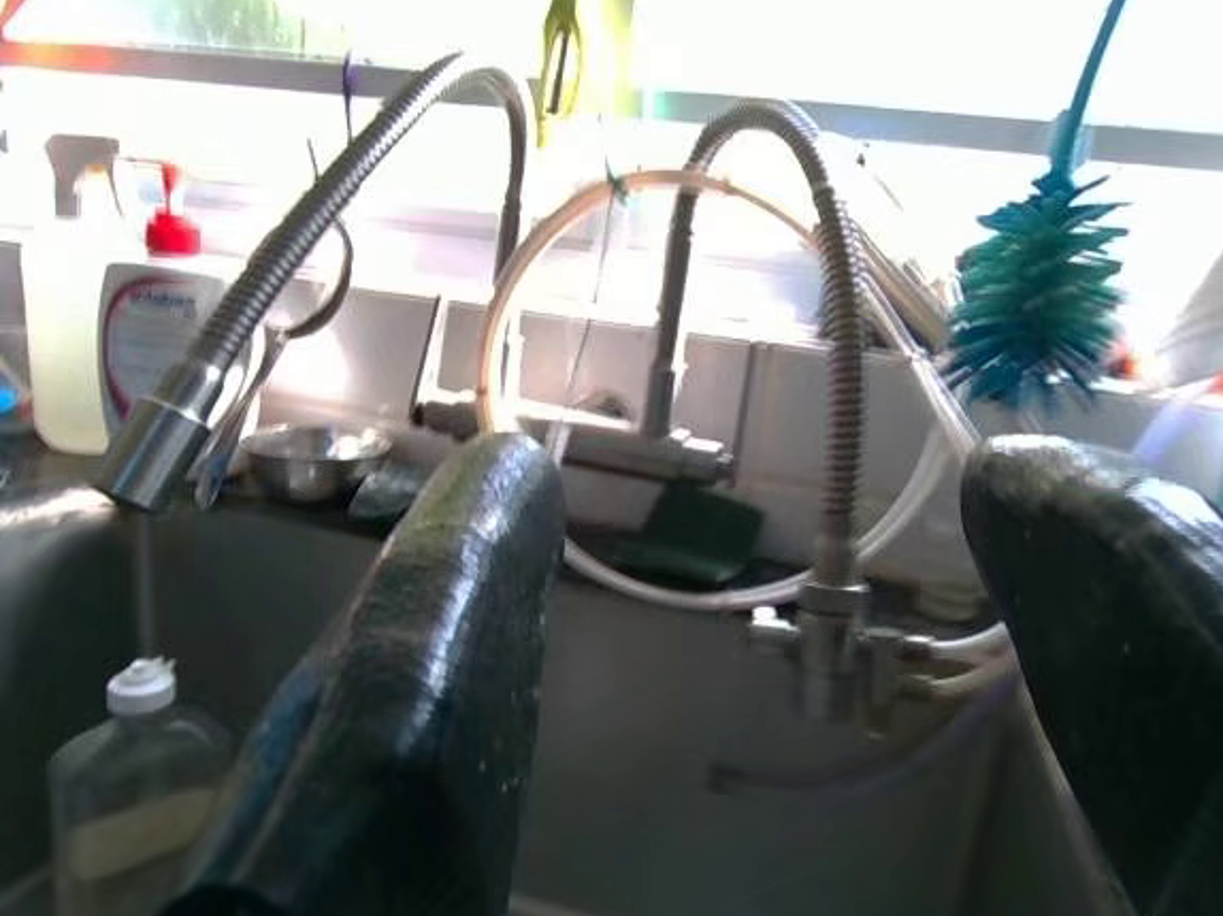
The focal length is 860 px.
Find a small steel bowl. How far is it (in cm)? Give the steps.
Location: (310, 465)
Opposite edges: (247, 462), (377, 467)
Size in the image = sqrt((377 - 247)^2 + (467 - 462)^2) = 130 px
Physical size: about 8.2 cm
Distance = focal length * physical size / size in the image = 860 * 8.2 / 130 = 54.2 cm
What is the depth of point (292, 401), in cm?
55.5
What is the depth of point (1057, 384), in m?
0.299
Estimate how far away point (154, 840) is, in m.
0.442
